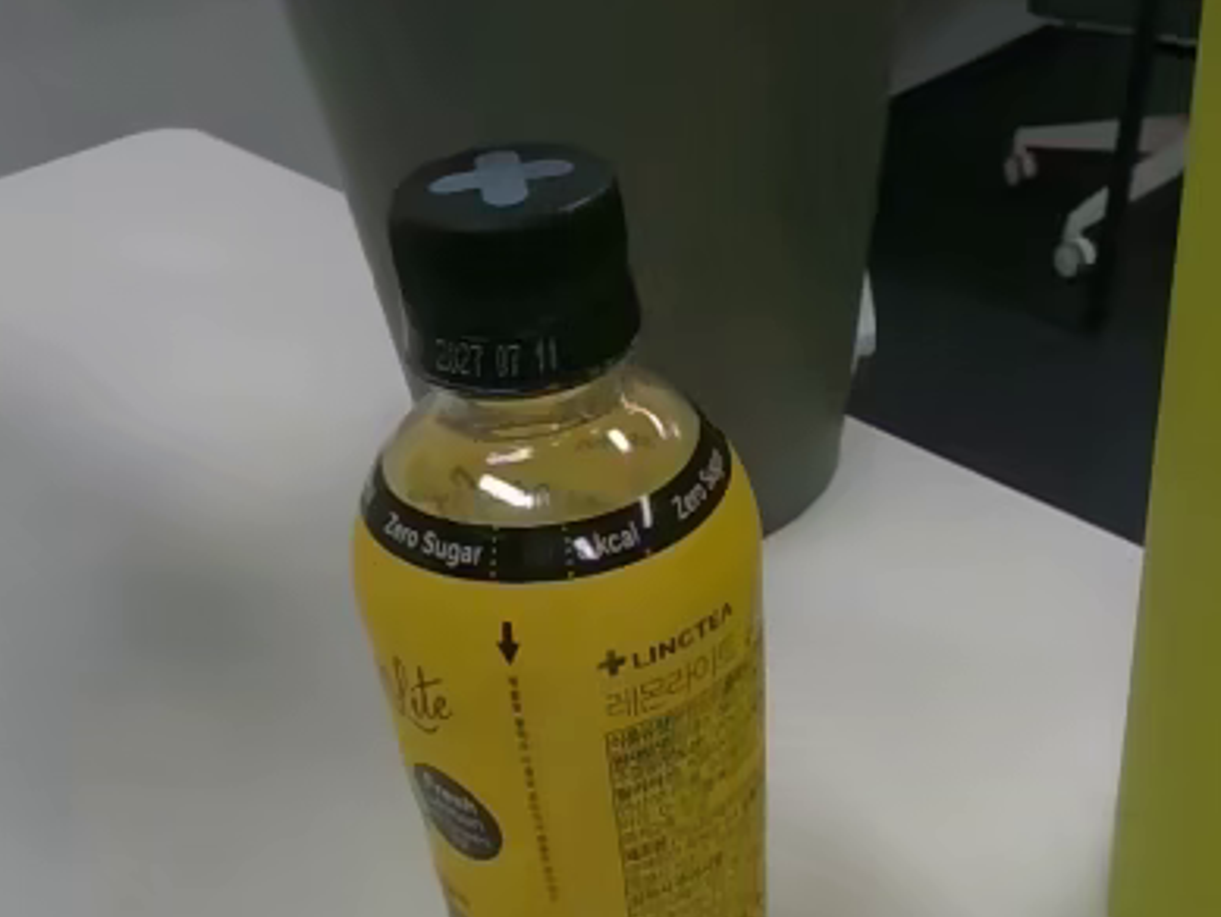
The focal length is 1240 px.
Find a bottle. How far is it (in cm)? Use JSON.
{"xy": [560, 598], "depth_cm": 16.5}
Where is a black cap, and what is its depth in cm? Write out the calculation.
Position in the image: (516, 271)
Opposite edges: (497, 145), (530, 394)
Size in pixels = √((530 − 497)² + (394 − 145)²) = 251 px
Physical size ≈ 3.3 cm
Depth = focal length × physical size ÷ size in pixels = 1240 × 3.3 ÷ 251 = 16.3 cm
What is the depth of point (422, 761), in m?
0.194
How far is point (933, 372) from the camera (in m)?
1.967
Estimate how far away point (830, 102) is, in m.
0.339
